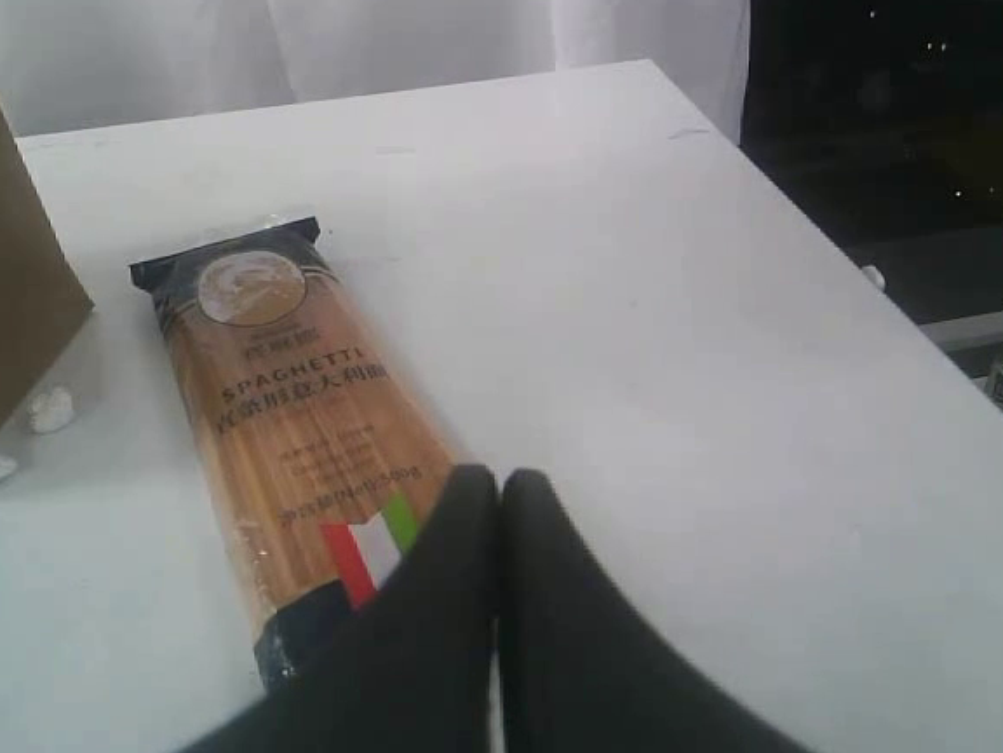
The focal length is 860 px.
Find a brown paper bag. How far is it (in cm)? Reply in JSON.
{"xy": [14, 300], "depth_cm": 40.2}
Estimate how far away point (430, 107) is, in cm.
67.7
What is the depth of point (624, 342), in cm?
41.5
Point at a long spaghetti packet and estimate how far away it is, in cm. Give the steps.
Position in the image: (328, 466)
Edges: (207, 474), (417, 406)
Size in the image = sqrt((417 - 207)^2 + (474 - 406)^2) = 221 px
Physical size: about 8.6 cm
Distance = focal length * physical size / size in the image = 860 * 8.6 / 221 = 33.5 cm
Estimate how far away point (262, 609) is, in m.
0.282
